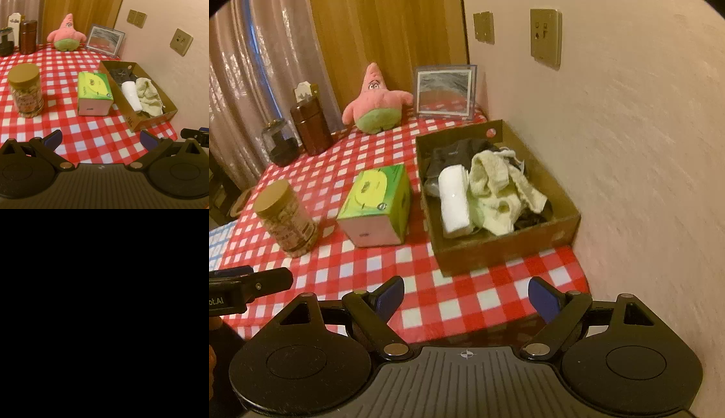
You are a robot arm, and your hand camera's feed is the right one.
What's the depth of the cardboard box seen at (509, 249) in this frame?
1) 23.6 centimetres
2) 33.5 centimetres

2)

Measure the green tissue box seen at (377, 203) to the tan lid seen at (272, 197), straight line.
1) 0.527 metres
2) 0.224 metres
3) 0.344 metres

2)

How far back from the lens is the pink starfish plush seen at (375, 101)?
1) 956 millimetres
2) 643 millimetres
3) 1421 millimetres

2)

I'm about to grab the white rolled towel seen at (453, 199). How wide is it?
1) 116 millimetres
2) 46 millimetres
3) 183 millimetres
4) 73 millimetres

2)

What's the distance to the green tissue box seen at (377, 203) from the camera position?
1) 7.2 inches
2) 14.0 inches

2)

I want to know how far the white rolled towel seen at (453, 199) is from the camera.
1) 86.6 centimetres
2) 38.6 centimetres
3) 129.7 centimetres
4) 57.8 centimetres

2)

